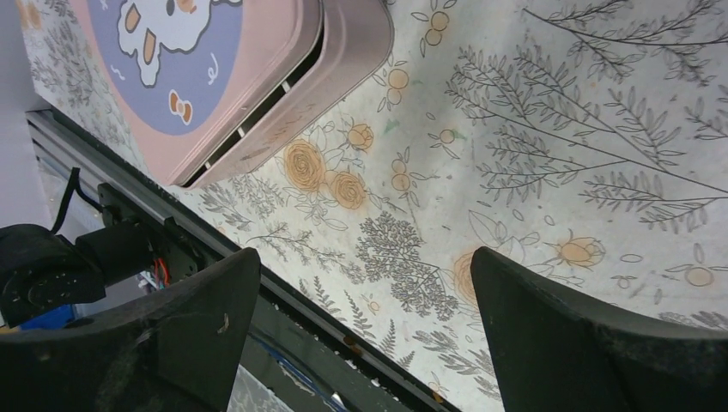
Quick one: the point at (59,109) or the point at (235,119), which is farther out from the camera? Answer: The point at (59,109)
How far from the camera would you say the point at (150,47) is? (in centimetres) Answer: 22.1 centimetres
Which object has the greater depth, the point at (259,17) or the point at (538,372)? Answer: The point at (259,17)
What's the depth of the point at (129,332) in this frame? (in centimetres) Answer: 6.9 centimetres
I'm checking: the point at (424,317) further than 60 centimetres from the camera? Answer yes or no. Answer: No
